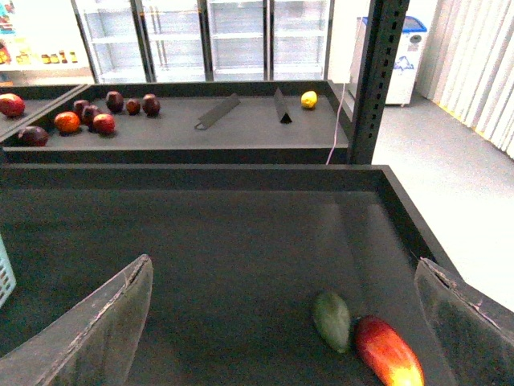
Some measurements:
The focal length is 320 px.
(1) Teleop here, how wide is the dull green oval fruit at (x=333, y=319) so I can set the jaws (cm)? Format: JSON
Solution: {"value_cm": 5.5}
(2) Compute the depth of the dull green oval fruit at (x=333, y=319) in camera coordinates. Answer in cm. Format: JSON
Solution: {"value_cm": 48.1}
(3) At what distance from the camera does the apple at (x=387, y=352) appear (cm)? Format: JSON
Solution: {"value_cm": 42.9}
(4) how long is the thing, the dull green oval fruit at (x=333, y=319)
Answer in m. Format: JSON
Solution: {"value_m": 0.090}
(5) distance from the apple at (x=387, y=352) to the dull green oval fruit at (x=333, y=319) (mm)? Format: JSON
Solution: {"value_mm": 84}
